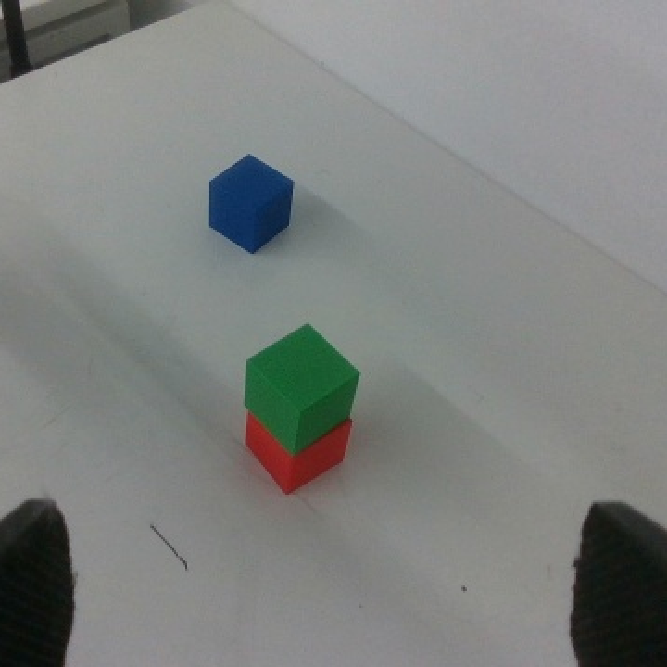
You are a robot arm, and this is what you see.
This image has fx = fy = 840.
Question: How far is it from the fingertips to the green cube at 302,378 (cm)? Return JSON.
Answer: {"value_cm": 38.3}

